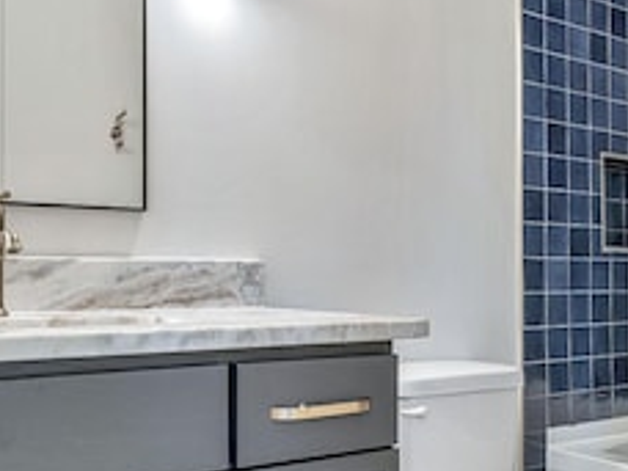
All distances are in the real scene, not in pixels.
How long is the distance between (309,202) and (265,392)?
90 centimetres

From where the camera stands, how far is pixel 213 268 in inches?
75.1

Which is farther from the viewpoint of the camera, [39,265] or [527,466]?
[527,466]

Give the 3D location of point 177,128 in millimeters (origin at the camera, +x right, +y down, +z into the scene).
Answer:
(-293, -229, 1920)

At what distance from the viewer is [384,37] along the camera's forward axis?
228cm

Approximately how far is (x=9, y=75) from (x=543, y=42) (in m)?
1.53

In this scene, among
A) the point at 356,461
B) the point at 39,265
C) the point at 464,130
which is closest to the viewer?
the point at 356,461

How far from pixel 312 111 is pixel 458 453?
2.92 feet

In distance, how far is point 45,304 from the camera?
1673 millimetres

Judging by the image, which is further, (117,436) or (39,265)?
(39,265)

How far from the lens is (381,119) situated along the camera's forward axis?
226 centimetres

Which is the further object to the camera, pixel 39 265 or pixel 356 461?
pixel 39 265

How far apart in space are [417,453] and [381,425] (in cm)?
59

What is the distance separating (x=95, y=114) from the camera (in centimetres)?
181

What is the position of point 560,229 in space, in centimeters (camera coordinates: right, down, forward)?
(73, -1, 256)

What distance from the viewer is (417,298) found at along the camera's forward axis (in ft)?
7.51

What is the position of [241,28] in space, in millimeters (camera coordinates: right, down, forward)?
(-163, -465, 2018)

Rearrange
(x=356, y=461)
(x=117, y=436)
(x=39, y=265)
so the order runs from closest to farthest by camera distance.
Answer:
(x=117, y=436) < (x=356, y=461) < (x=39, y=265)

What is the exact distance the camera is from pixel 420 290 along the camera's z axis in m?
2.30

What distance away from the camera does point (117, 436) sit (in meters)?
1.14

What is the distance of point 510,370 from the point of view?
6.86 ft

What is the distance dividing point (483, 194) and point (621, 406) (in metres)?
0.87

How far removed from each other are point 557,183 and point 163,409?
5.60 ft
